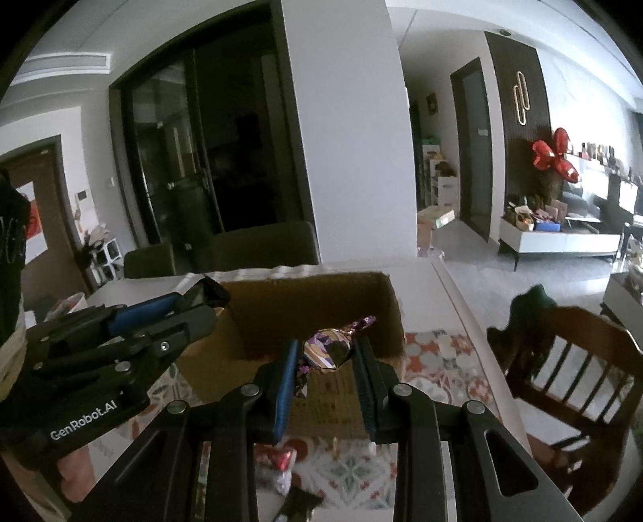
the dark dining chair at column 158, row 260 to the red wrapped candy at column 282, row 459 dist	89.4 centimetres
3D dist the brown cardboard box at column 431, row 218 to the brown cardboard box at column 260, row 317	172.3 centimetres
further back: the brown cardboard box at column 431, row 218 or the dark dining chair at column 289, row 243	the brown cardboard box
